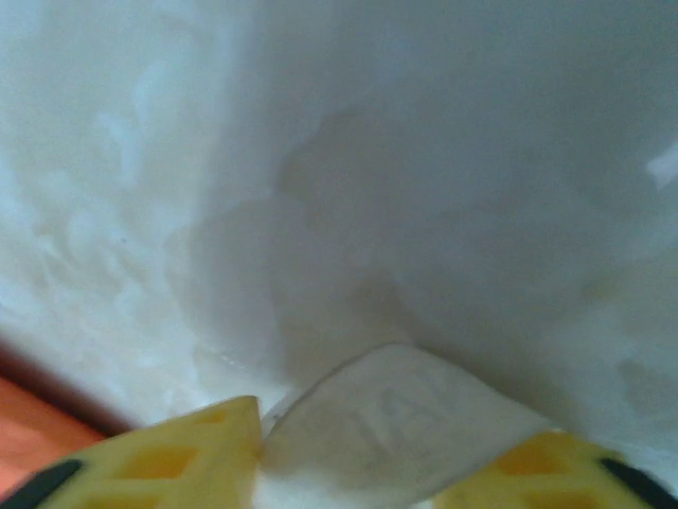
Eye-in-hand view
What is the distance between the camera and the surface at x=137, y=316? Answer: about 10.0 cm
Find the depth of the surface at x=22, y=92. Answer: about 7.0 cm
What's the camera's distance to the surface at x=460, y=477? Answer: about 6.4 cm
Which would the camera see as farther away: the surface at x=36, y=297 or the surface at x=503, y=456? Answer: the surface at x=36, y=297
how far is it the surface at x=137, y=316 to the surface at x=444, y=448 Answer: about 7.5 cm
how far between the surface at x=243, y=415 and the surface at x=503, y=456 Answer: about 4.8 cm
